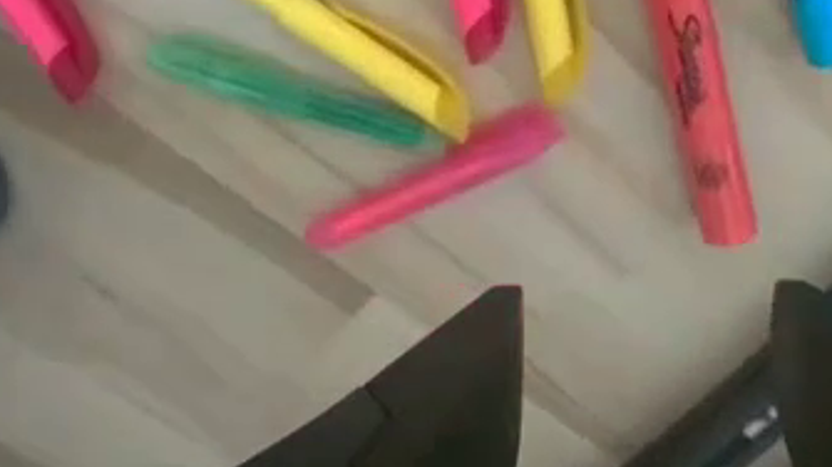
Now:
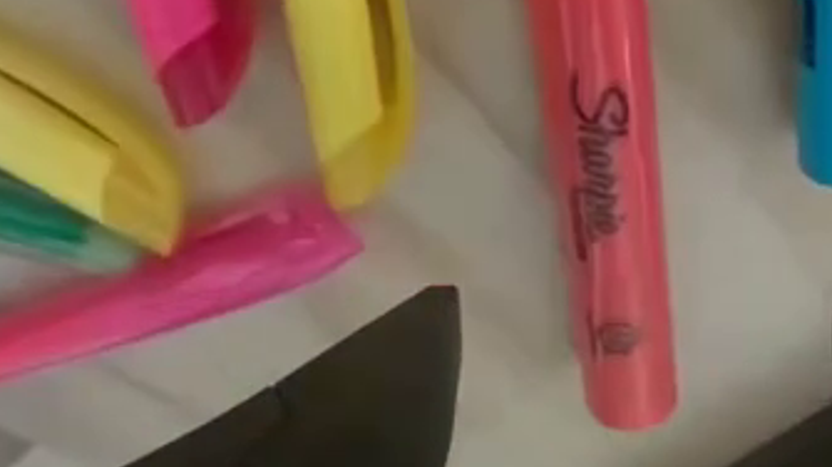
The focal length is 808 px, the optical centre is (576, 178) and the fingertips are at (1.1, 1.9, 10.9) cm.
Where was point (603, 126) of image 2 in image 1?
[688, 38]
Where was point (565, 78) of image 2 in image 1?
[665, 15]
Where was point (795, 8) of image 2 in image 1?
out of view
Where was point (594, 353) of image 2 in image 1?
[699, 190]
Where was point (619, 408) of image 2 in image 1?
[719, 228]
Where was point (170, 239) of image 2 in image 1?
[464, 132]
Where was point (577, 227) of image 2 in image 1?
[681, 105]
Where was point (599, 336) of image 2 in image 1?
[701, 177]
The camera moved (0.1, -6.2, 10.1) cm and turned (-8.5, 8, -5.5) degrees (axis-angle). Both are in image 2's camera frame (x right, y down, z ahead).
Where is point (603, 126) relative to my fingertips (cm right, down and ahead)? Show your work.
In image 1: (688, 38)
Lens distortion: small
With the camera's turn undone = (688, 38) rotated by (8.5, -8, 5.5) degrees = (596, -81)
Disparity in y = -81 − 126 = -207 px
Pixels from centre = -81 − 178 = -259 px
Depth = (focal length × move down − pixels from centre × move ahead) ÷ disparity = (808 × (-6.2) − (-259) × 10.1) ÷ (-207) = (-5009.6 − (-2615.9)) ÷ (-207) = -2393.7 ÷ (-207) = 11.6 cm
Right of the camera = (x − centre x) × depth ÷ focal length = (603 − 576) × 11.6 ÷ 808 = 0.4 cm
Down from the camera = (y − centre y) × depth ÷ focal length = (126 − 178) × 11.6 ÷ 808 = -0.7 cm
From the fingertips = (right, down, depth) − fingertips = (0.4, -0.7, 11.6) − (1.1, 1.9, 10.9) = (-0.7, -2.6, 0.7) cm
If I closed now, would that point be between the fingertips? no
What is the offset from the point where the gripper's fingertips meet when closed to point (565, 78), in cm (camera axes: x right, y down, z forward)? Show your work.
In image 1: (665, 15)
Lens distortion: small
With the camera's turn undone = (665, 15) rotated by (8.5, -8, 5.5) degrees = (575, -109)
Disparity in y = -109 − 78 = -187 px
Pixels from centre = -109 − 178 = -287 px
Depth = (focal length × move down − pixels from centre × move ahead) ÷ disparity = (808 × (-6.2) − (-287) × 10.1) ÷ (-187) = (-5009.6 − (-2898.7)) ÷ (-187) = -2110.9 ÷ (-187) = 11.3 cm
Right of the camera = (x − centre x) × depth ÷ focal length = (565 − 576) × 11.3 ÷ 808 = -0.2 cm
Down from the camera = (y − centre y) × depth ÷ focal length = (78 − 178) × 11.3 ÷ 808 = -1.4 cm
From the fingertips = (right, down, depth) − fingertips = (-0.2, -1.4, 11.3) − (1.1, 1.9, 10.9) = (-1.3, -3.3, 0.4) cm
If I closed now, would that point be between the fingertips? no
